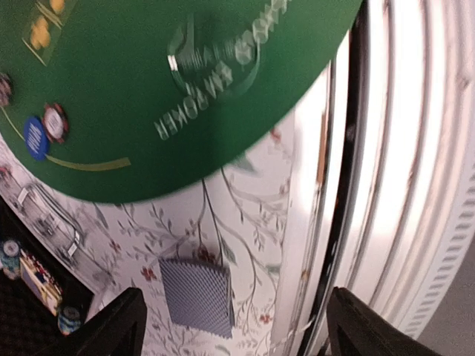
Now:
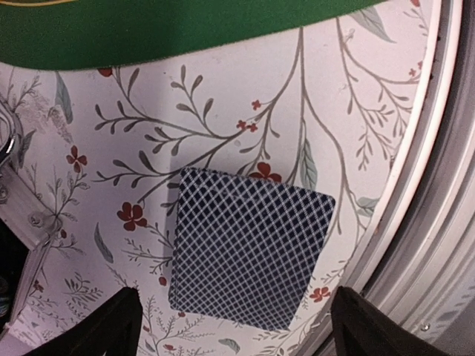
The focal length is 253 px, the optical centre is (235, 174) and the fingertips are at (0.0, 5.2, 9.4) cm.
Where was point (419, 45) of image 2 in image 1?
[284, 171]
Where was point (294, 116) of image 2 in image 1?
[211, 227]
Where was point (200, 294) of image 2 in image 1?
[185, 319]
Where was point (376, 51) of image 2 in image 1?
[251, 183]
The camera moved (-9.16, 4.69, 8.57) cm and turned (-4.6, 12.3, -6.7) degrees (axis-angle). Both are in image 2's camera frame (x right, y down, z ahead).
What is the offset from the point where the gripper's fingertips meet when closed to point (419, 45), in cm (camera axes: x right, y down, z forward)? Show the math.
Same point in image 1: (284, 171)
Lens distortion: too large to triangulate
Depth ≈ 8.9 cm
Right of the camera ≈ 8.9 cm
Down from the camera ≈ -6.3 cm
Offset = (right, down, depth) − fingertips = (8.9, -6.3, 8.9) − (0.0, 5.2, 9.4) = (8.9, -11.5, -0.5) cm
Between the fingers? no
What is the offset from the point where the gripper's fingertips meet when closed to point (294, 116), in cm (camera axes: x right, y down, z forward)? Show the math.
Same point in image 1: (211, 227)
Lens distortion: small
Without the rotation = (211, 227) rotated by (4.6, -12.3, 6.7) degrees = (150, 202)
Shift in x = 150 − 294 = -144 px
Pixels from centre = 150 − 235 = -85 px
Depth = (focal length × move right − pixels from centre × move ahead) ÷ shift = (253 × (-9.16) − (-85) × 8.57) ÷ (-144) = (-2317.48 − (-728.45)) ÷ (-144) = -1589.03 ÷ (-144) = 11.0 cm
Right of the camera = (x − centre x) × depth ÷ focal length = (294 − 235) × 11.0 ÷ 253 = 2.6 cm
Down from the camera = (y − centre y) × depth ÷ focal length = (116 − 174) × 11.0 ÷ 253 = -2.5 cm
Offset = (right, down, depth) − fingertips = (2.6, -2.5, 11.0) − (0.0, 5.2, 9.4) = (2.6, -7.7, 1.6) cm
Between the fingers? no
